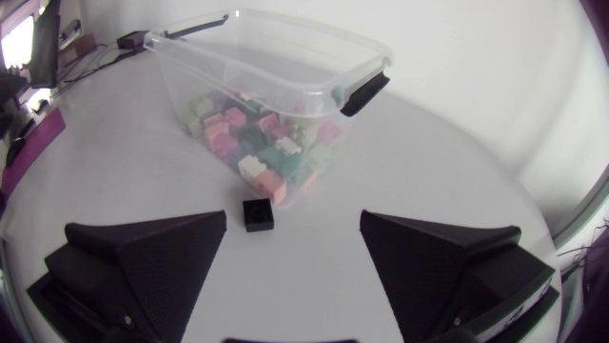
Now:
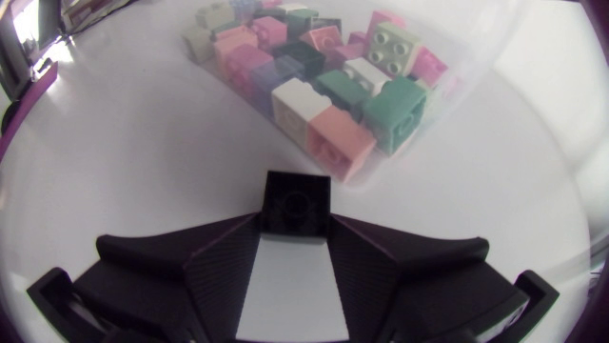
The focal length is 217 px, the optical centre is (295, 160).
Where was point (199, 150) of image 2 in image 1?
[203, 192]
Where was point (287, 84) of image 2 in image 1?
[246, 158]
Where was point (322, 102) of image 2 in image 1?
[262, 166]
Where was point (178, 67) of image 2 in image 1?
[179, 139]
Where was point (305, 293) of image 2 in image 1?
[259, 255]
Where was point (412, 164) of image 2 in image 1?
[317, 192]
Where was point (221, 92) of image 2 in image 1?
[210, 159]
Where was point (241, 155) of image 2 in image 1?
[225, 194]
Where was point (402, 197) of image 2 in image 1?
[309, 210]
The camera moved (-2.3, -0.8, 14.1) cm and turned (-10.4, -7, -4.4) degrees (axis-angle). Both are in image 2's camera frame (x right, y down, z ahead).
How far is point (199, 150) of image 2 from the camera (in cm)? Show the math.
In image 1: (203, 192)
Lens distortion: too large to triangulate
Depth by eye ≈ 13.8 cm
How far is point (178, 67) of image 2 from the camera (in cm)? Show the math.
In image 1: (179, 139)
Lens distortion: too large to triangulate
Depth by eye ≈ 19.0 cm
